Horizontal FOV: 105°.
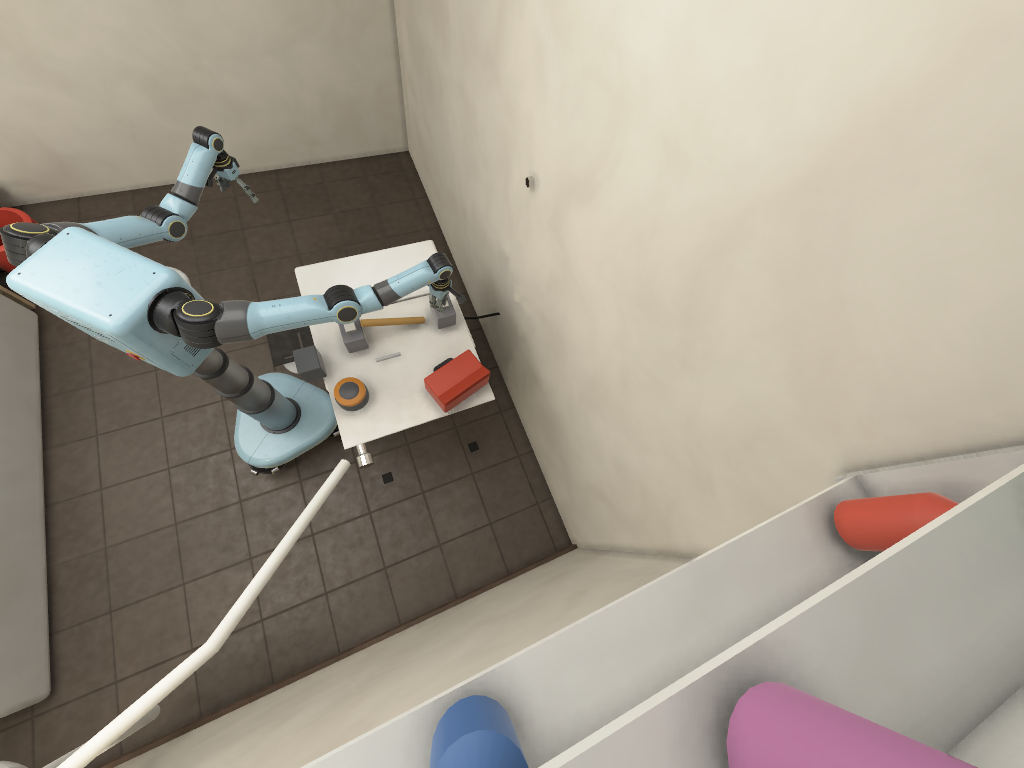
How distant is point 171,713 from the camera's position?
1742mm

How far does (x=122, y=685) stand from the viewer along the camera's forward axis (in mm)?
1750

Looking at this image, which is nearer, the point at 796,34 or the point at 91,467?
the point at 796,34

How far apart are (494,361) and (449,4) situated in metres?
1.73

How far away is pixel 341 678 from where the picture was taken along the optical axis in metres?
1.49

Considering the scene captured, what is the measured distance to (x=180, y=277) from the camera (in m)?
1.00

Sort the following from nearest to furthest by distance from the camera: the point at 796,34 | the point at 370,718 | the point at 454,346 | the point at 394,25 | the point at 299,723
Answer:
the point at 796,34 → the point at 370,718 → the point at 299,723 → the point at 454,346 → the point at 394,25

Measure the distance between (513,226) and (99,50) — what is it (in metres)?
2.40

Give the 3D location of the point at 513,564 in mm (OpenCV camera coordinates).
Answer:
(8, 1003, 2175)

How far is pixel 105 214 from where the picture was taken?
255.8 cm

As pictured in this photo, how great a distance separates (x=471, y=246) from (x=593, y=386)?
1.34 metres

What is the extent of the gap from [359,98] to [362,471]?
2.50 metres

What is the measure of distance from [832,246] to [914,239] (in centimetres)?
9.5

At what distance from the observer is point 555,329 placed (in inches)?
62.11

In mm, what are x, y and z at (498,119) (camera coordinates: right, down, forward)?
(-51, -1000, 1480)

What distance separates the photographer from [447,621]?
170.2 centimetres

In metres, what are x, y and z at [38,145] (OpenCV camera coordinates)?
(-2.733, -1.377, 2.260)

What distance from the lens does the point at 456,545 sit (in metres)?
2.17

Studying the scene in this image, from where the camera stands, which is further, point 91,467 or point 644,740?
point 91,467

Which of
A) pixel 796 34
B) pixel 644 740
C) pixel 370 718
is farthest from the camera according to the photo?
pixel 370 718

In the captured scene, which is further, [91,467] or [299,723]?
[91,467]

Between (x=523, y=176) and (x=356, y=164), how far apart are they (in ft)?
7.33

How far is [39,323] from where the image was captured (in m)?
2.25
